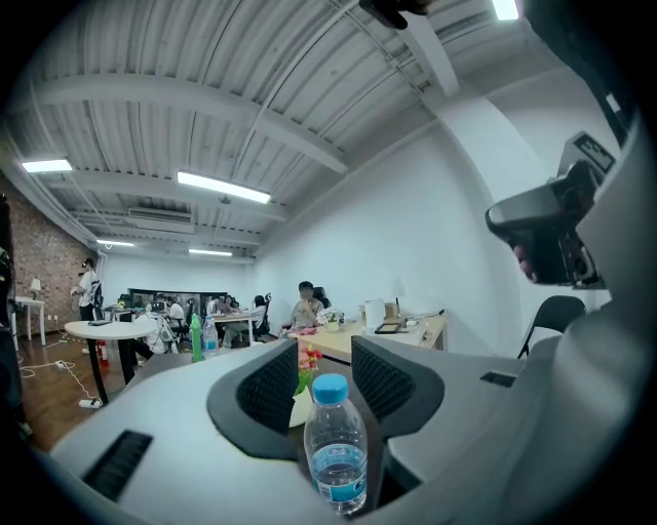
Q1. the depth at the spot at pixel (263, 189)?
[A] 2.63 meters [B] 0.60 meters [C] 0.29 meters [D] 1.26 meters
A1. A

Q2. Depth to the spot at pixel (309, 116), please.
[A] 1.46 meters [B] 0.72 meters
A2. A

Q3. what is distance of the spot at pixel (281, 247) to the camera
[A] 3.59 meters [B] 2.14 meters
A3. A

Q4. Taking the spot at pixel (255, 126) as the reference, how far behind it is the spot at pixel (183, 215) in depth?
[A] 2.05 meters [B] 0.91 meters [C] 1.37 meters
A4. C

